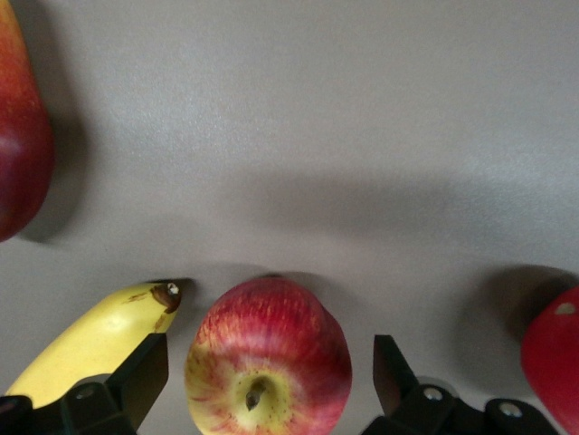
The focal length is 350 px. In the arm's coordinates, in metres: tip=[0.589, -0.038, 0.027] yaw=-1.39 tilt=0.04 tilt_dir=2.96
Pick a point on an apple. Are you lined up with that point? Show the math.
Apple: pixel (268, 366)
Where the gripper would land: (270, 354)
Gap right in the picture ≈ 0.002 m
Gap up in the picture ≈ 0.011 m (measured in the arm's xy plane; from this camera angle, the point appears below the landing spot)
Picture right, in the arm's axes = (cos(yaw), sin(yaw)) = (cos(-1.39), sin(-1.39)) = (0.180, -0.984)
Picture up, in the arm's axes = (-sin(yaw), cos(yaw)) = (0.984, 0.180)
Move = gap right × picture right + gap up × picture up = 0.002 × (0.180, -0.984) + 0.011 × (0.984, 0.180) = (0.011, 0.000) m
Target = tip + move = (0.589, -0.038) + (0.011, 0.000) = (0.600, -0.038) m
Distance to move = √(0.011² + 0.000²) = 0.011 m
Lined up (within 0.02 m)? 0.011 < 0.02, so yes
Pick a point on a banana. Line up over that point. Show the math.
Banana: pixel (93, 346)
Where the gripper would land: (270, 354)
Gap right in the picture ≈ -0.085 m
Gap up in the picture ≈ 0.004 m
Picture right, in the arm's axes = (cos(yaw), sin(yaw)) = (cos(-1.39), sin(-1.39)) = (0.180, -0.984)
Picture up, in the arm's axes = (-sin(yaw), cos(yaw)) = (0.984, 0.180)
Move = gap right × picture right + gap up × picture up = -0.085 × (0.180, -0.984) + 0.004 × (0.984, 0.180) = (-0.011, 0.084) m
Target = tip + move = (0.589, -0.038) + (-0.011, 0.084) = (0.578, 0.046) m
Distance to move = √((-0.011)² + 0.084²) = 0.085 m
Lined up already (within 0.02 m)? 0.085 ≥ 0.02, so no
